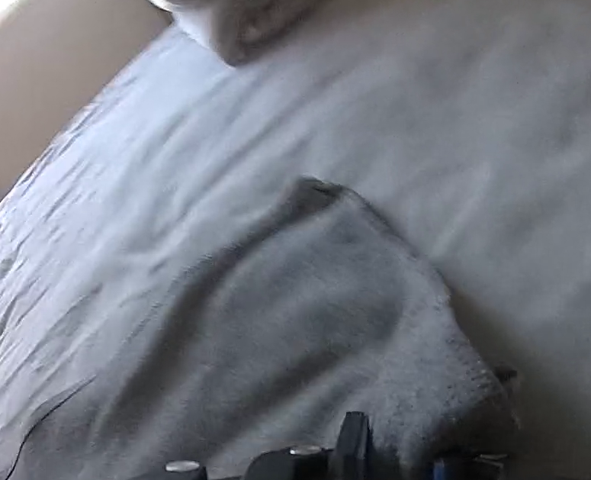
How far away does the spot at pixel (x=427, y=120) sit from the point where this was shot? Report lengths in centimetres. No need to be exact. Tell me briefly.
From the lens, the spot at pixel (x=427, y=120) is about 29 centimetres away.
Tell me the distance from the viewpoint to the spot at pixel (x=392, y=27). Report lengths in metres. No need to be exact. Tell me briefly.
The spot at pixel (x=392, y=27) has a depth from the camera of 0.40 metres.
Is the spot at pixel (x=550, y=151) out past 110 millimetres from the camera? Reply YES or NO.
YES
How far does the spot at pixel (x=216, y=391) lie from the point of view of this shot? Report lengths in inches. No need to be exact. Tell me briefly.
The depth of the spot at pixel (x=216, y=391) is 9 inches.
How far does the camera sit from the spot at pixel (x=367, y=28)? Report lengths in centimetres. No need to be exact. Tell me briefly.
From the viewpoint of this photo, the spot at pixel (x=367, y=28) is 42 centimetres away.
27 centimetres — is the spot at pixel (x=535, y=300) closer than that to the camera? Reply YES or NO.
YES
